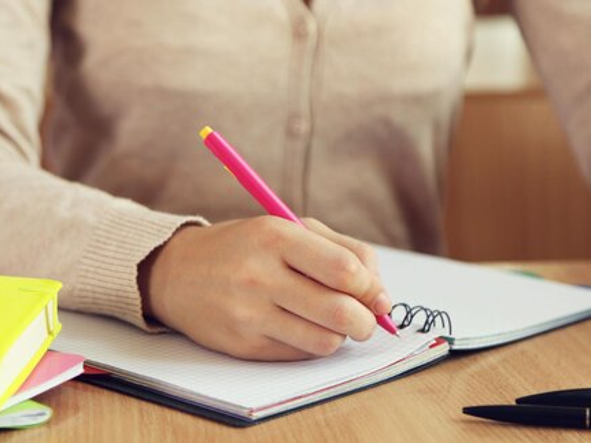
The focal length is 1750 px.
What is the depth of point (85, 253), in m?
0.877
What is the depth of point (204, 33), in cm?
115.2
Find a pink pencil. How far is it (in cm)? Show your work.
Pixel: (261, 192)
Edges: (203, 129), (398, 335)
Span in the image = sqrt((398 - 203)**2 + (335 - 129)**2) = 284 px
Actual span ~ 13.6 cm
Depth = focal length * actual span / span in the image = 1750 * 13.6 / 284 = 83.8 cm
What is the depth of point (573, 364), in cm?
83.2
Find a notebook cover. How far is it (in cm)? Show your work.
Pixel: (214, 413)
Edges: (80, 380), (447, 355)
Span in the image = sqrt((447 - 80)**2 + (380 - 355)**2) = 368 px
Actual span ~ 16.7 cm
Depth = focal length * actual span / span in the image = 1750 * 16.7 / 368 = 79.4 cm
